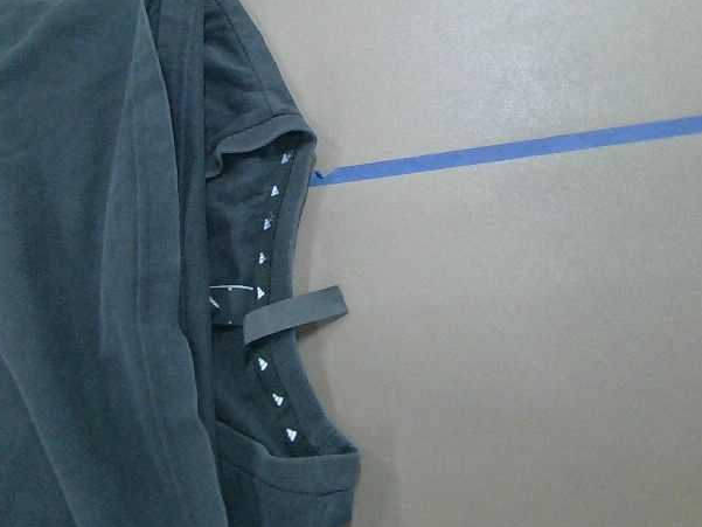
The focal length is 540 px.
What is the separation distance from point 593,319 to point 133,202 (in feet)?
0.81

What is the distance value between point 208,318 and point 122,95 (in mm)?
168

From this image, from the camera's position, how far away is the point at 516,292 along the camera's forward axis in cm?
27.3

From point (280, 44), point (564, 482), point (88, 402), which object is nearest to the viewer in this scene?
point (564, 482)

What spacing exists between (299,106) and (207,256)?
0.360 ft

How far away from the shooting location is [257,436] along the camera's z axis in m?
0.27

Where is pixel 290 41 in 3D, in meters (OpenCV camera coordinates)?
(-0.039, -0.143, 0.347)

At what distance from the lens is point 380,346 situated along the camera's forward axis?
27.7cm

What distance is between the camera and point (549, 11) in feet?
1.05

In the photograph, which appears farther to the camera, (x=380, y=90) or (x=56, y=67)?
(x=56, y=67)

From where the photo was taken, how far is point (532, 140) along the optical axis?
11.66 inches

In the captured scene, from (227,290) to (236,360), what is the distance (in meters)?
0.04

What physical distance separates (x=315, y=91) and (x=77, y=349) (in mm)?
201

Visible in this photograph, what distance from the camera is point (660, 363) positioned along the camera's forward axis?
0.25 m

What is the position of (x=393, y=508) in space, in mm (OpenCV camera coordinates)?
(20, 114, 253)

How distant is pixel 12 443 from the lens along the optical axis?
0.927 feet

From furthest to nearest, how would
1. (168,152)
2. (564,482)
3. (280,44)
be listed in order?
(280,44) → (168,152) → (564,482)

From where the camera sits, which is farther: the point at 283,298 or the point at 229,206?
the point at 229,206

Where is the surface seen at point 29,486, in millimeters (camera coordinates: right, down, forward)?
(-163, 113, 274)

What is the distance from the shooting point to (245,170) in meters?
0.32

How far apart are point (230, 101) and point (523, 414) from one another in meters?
0.25

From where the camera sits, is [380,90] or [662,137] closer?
[662,137]

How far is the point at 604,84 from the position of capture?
29.9 centimetres
